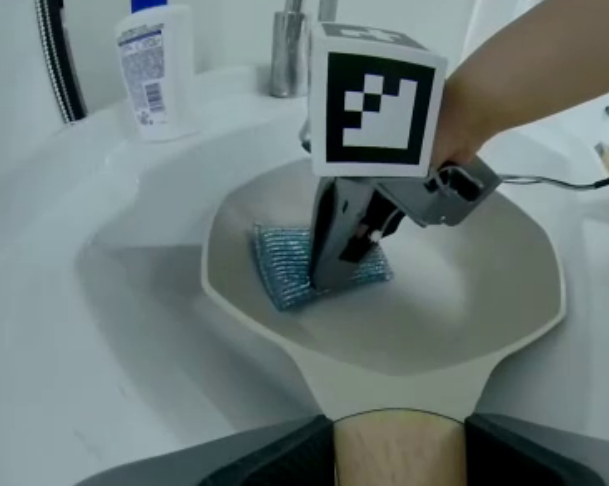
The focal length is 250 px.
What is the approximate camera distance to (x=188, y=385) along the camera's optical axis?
170mm

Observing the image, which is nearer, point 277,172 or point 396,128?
point 396,128

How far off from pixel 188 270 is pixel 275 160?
150 mm

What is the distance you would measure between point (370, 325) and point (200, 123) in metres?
0.267

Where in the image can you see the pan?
[475, 308]

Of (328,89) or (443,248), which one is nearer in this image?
(328,89)

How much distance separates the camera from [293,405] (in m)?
0.159

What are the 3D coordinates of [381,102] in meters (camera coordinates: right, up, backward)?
(0.032, 0.067, -0.111)

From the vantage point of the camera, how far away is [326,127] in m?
0.118

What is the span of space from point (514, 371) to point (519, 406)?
0.022 metres

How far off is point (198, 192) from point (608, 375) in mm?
360

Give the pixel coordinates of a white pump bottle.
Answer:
(152, 45)

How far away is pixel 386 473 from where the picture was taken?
0.189 ft

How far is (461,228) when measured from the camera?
25.4cm

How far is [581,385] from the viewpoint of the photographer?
72 millimetres

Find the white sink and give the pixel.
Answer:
[57, 338]

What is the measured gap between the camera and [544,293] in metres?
0.125

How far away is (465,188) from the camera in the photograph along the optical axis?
0.563 ft

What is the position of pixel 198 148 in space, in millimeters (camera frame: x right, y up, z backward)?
(-100, 87, -243)

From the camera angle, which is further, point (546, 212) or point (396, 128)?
point (546, 212)
